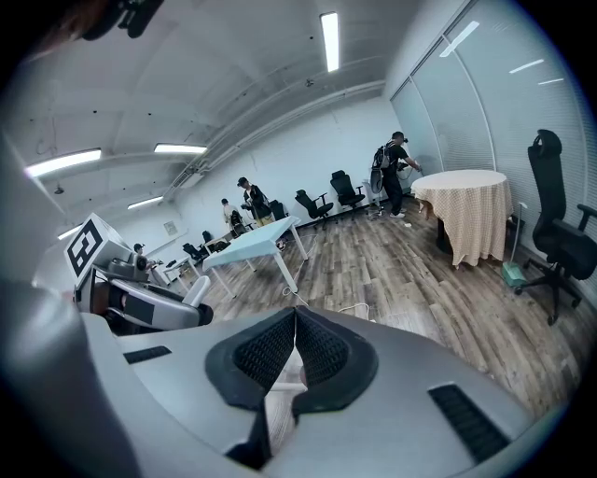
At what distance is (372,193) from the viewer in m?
2.829

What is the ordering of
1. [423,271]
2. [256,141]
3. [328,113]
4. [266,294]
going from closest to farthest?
[423,271], [266,294], [328,113], [256,141]

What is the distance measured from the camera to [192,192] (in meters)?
4.529

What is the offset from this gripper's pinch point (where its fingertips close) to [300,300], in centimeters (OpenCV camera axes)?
(6.4, 65.3, 137.7)

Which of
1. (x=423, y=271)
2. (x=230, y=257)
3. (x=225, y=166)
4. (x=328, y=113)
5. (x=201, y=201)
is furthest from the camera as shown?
(x=201, y=201)

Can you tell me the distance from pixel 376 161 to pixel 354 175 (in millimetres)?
1016

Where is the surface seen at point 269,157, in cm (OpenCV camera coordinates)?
(-72.2, -215.3, 351.1)

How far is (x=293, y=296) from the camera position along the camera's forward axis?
1.586 m

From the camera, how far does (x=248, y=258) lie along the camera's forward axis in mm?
1526

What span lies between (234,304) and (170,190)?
15.619 ft

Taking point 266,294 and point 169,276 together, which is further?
point 169,276

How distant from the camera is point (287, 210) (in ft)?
12.858

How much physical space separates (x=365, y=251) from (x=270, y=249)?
4.180 feet

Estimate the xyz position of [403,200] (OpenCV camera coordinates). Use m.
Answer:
(2.575, -0.867, 2.842)

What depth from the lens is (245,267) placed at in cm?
299.2

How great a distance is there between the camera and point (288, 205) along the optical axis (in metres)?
3.865

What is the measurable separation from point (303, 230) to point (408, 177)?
2798 millimetres

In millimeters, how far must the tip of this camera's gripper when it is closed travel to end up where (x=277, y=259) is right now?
1410

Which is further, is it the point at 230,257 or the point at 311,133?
the point at 311,133

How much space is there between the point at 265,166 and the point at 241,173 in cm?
81.6

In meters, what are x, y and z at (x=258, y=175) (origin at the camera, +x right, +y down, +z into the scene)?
(-1.045, -1.718, 3.760)

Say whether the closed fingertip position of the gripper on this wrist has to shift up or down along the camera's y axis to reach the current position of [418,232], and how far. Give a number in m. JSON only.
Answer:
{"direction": "up", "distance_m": 0.103}

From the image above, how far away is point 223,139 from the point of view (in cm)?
330.8

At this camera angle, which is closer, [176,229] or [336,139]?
[336,139]

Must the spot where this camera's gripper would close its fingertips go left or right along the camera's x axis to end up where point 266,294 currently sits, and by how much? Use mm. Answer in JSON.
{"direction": "left", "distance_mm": 390}

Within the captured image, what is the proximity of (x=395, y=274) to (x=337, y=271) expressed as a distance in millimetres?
670

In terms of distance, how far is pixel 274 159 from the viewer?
3.499m
